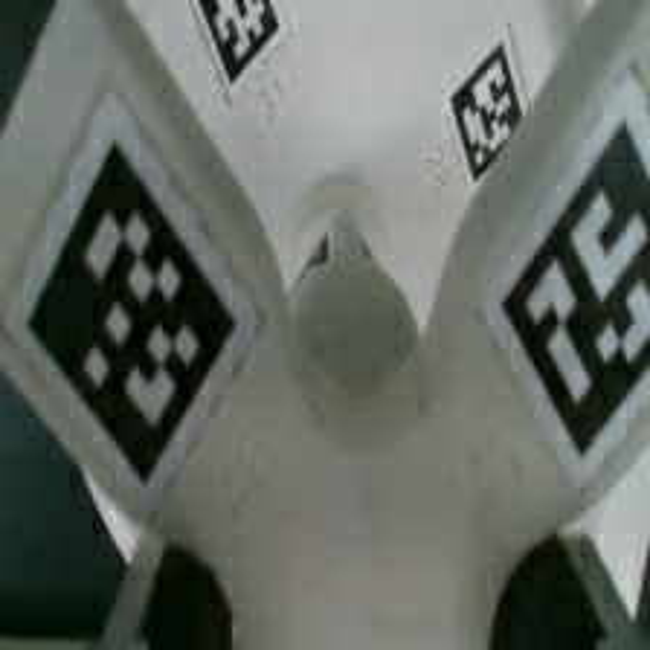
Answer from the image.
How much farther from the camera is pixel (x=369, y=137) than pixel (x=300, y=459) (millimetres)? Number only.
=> 90
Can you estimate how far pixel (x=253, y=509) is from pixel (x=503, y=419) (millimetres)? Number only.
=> 37
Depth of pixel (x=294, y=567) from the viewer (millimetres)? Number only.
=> 71
